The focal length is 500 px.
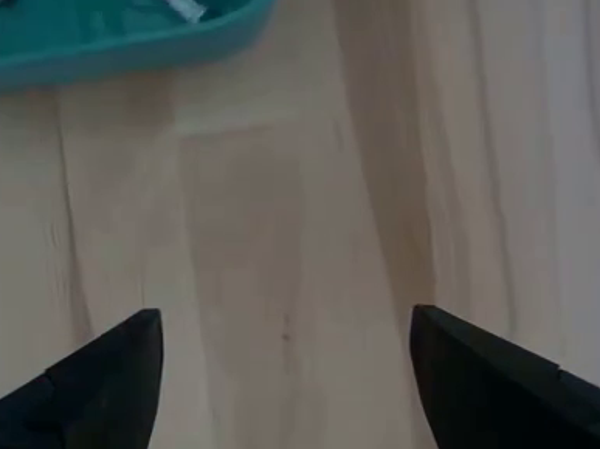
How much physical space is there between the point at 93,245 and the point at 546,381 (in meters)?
0.168

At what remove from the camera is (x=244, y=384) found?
0.199 m

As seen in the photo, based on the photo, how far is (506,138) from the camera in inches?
7.88

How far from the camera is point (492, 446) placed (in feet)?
0.257

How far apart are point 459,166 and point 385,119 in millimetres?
33

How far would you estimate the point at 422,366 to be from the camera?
0.099 metres

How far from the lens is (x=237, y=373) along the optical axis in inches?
7.84

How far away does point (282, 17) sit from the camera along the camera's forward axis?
19.5 cm

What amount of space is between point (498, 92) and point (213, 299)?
0.132 metres

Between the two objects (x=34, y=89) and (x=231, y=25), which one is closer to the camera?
(x=231, y=25)

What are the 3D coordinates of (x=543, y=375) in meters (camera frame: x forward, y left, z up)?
(0.078, -0.035, -0.022)

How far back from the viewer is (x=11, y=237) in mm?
193

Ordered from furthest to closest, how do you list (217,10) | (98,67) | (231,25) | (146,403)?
(217,10) → (98,67) → (231,25) → (146,403)

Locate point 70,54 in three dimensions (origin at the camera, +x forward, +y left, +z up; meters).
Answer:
(0.135, 0.064, 0.048)

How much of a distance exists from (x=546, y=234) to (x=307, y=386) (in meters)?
0.107

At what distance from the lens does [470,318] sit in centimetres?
20.2

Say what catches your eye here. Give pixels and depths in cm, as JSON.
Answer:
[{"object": "teal tray", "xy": [39, 31], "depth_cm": 18.8}]

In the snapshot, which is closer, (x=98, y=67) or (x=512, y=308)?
(x=98, y=67)
